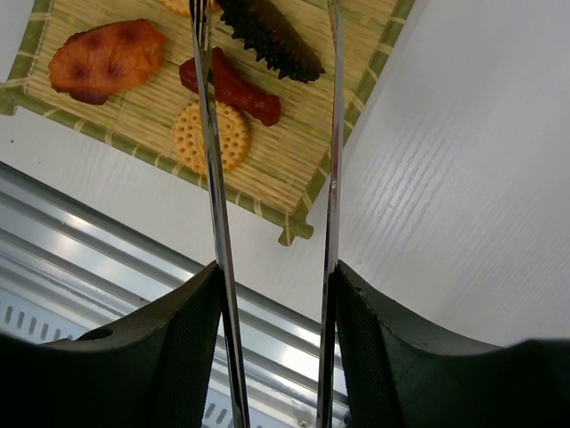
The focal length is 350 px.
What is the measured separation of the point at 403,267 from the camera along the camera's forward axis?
0.242 meters

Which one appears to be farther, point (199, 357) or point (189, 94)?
point (189, 94)

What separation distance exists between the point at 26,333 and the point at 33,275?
5.5 centimetres

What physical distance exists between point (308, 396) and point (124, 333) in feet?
0.808

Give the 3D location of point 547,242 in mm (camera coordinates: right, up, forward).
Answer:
(173, -17, 228)

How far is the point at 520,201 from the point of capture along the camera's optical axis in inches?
8.75

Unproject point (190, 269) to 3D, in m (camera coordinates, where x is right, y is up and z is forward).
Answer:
(-0.072, -0.040, 0.263)

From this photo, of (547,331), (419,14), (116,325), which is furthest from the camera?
(547,331)

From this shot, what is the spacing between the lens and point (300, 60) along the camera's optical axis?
189 mm

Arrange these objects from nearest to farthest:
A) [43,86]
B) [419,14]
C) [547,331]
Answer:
[419,14]
[43,86]
[547,331]

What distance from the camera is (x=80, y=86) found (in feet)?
0.692

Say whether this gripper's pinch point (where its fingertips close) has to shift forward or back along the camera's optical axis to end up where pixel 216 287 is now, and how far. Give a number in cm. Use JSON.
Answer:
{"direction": "back", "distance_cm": 2.5}

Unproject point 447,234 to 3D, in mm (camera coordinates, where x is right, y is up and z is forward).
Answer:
(109, -11, 233)

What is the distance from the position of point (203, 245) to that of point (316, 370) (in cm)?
13.2

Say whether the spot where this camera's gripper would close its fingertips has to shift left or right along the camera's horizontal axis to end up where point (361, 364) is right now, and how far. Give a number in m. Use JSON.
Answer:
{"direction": "right", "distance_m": 0.024}

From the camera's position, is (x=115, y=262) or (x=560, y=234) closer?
(x=560, y=234)

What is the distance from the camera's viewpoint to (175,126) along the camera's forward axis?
0.716 ft

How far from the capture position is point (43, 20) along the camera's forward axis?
0.215 metres

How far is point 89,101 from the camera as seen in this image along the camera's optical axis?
21.7 centimetres

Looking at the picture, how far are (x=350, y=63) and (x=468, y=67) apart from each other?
0.070 meters

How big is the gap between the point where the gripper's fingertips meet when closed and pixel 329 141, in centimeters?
10.1

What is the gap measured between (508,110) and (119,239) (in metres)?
0.277

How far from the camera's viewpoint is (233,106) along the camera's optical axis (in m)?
0.214

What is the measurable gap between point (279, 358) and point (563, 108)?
0.254m

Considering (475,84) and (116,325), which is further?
(475,84)

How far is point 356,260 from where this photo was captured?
9.64 inches

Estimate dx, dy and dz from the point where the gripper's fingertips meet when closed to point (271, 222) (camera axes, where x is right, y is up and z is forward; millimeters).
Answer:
(-6, 16, 95)
